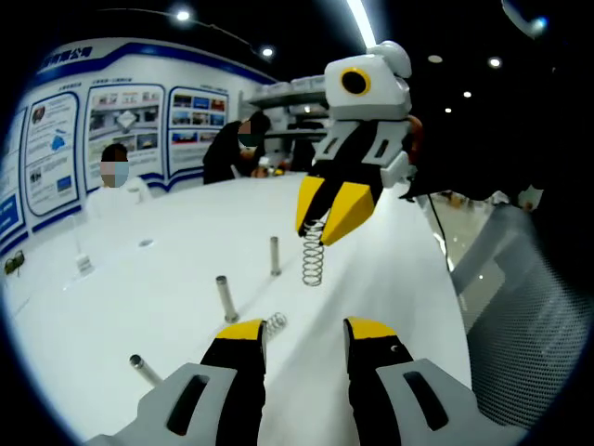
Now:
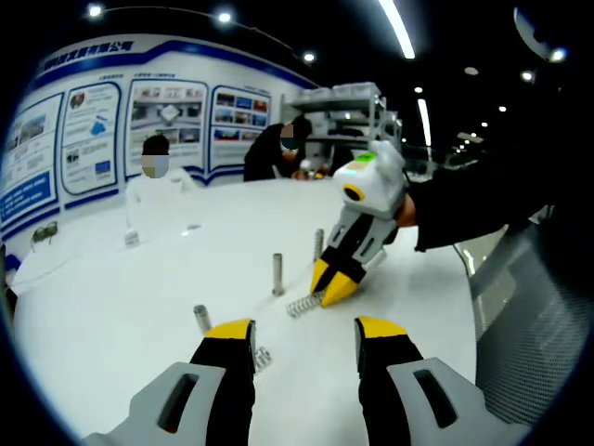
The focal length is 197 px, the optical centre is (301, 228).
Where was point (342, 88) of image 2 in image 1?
[300, 82]
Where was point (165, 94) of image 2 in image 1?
[122, 100]
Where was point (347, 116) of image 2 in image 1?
[307, 109]
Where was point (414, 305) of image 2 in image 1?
[394, 314]
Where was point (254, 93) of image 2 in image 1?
[211, 92]
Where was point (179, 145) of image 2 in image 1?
[137, 152]
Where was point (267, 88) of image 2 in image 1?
[224, 86]
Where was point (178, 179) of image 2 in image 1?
[136, 189]
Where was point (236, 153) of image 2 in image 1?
[194, 156]
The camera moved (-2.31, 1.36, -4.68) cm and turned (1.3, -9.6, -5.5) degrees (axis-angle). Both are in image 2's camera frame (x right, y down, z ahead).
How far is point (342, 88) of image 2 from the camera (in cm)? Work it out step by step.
Same point in image 1: (300, 82)
Lens distortion: too large to triangulate
Depth by eye ≈ 204.5 cm
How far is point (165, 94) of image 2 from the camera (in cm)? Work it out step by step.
Same point in image 1: (122, 100)
Lens distortion: too large to triangulate
Depth by eye ≈ 130.0 cm
